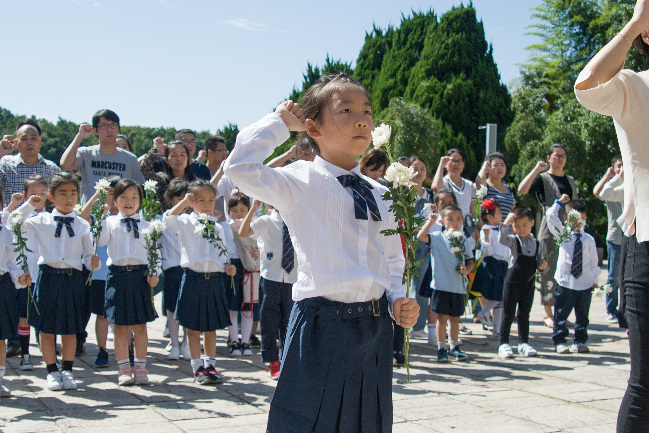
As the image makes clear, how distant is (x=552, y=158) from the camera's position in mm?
8549

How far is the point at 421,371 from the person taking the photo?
7149 millimetres

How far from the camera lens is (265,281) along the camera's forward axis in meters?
6.73

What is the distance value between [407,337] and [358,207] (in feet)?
2.33

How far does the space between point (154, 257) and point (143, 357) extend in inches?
34.6

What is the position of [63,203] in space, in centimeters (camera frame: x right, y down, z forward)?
(-224, -11, 644)

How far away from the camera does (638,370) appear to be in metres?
3.07

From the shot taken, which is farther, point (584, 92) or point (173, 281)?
point (173, 281)

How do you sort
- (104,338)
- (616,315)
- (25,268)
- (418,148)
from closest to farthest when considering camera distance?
1. (25,268)
2. (104,338)
3. (616,315)
4. (418,148)

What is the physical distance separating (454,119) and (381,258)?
3928cm

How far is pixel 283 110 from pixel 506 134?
34433 mm

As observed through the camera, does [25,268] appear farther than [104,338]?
No

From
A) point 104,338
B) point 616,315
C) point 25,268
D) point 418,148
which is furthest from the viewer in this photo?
point 418,148

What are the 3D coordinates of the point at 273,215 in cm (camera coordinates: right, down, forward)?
(-46, -1, 683)

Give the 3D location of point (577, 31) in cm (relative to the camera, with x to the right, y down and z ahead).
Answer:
(1083, -791, 3341)

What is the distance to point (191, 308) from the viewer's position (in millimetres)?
6668

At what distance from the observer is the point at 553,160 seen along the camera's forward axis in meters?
8.56

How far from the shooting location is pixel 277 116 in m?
2.76

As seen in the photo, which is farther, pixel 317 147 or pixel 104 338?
pixel 104 338

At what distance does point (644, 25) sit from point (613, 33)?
25.4m

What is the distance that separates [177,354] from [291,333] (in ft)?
17.1

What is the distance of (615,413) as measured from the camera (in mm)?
5309

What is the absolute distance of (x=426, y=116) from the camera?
3565 cm
